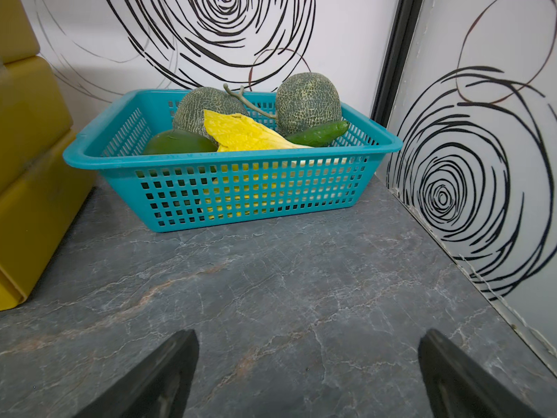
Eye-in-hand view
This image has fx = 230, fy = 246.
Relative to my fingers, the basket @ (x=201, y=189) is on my left.
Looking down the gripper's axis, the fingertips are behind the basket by 6.6 inches.
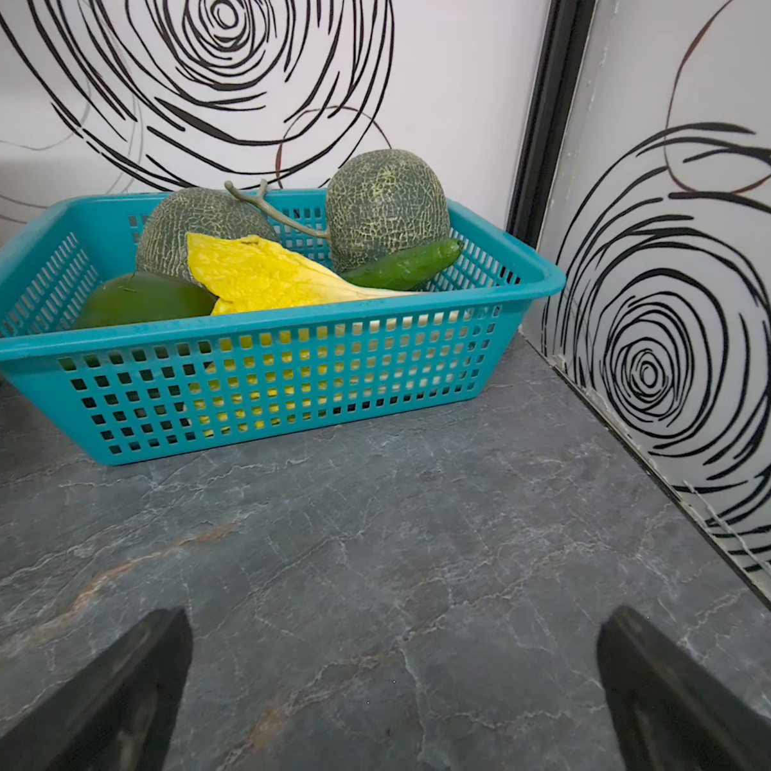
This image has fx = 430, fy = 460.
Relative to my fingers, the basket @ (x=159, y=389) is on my left.
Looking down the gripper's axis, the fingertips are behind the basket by 5.9 inches.
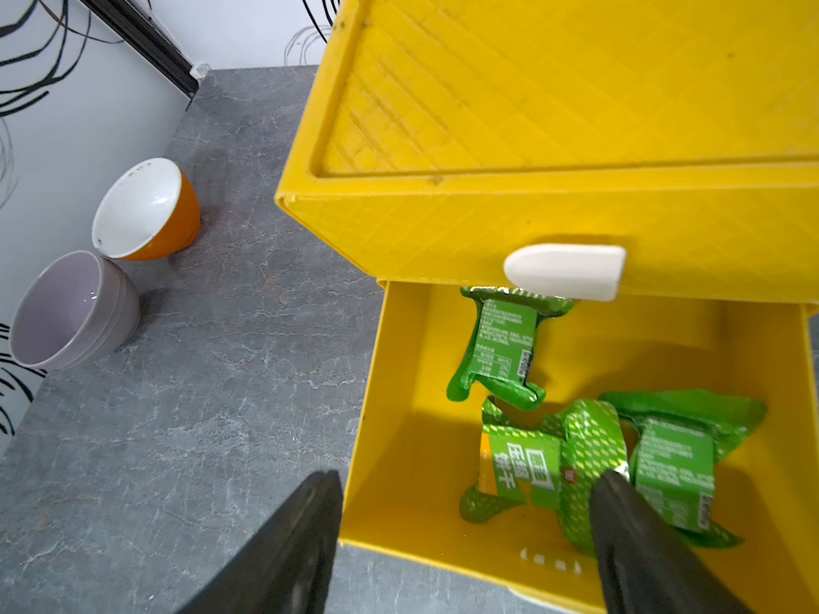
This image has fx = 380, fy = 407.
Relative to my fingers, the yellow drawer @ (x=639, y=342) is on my right.
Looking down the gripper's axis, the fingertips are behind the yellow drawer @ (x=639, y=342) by 4.4 inches.
